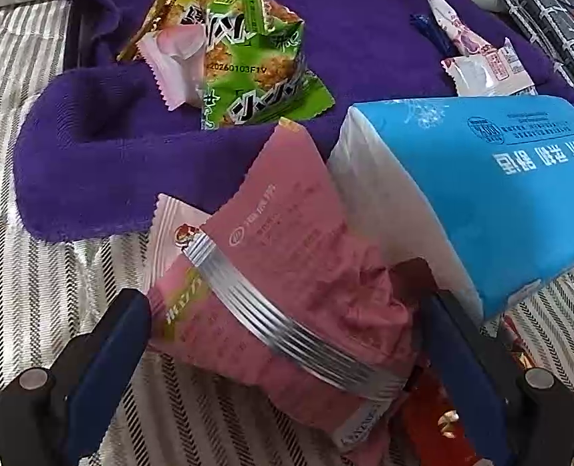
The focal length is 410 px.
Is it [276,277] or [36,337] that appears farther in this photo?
[36,337]

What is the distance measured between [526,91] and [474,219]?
0.591 feet

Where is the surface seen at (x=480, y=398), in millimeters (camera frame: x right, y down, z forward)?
(40, 36, 75)

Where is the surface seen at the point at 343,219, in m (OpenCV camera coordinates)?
(0.015, -0.003, 0.110)

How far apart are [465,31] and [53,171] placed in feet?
0.924

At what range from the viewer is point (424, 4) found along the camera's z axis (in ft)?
1.060

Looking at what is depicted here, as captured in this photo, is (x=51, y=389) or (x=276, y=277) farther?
(x=276, y=277)

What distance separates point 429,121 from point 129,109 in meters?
0.137

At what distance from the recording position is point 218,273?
106 mm

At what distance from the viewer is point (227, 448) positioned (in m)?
0.119

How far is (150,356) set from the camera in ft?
0.434

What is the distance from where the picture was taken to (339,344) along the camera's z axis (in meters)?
0.105

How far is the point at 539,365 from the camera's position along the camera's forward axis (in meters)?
0.154

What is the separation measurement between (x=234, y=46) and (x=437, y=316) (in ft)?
0.413

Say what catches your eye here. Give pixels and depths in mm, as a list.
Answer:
- purple towel [360,37]: 271 mm
- small white sachet [484,63]: 233 mm
- dusty-pink snack bag [293,257]: 106 mm
- red wrapper [434,430]: 120 mm
- blue tissue pack [514,183]: 127 mm
- green snack packet [250,57]: 155 mm

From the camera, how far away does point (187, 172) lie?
0.142 meters

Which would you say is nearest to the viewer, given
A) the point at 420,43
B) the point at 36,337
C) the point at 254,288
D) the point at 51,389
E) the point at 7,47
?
the point at 51,389

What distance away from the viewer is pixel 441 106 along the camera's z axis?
14.3 centimetres
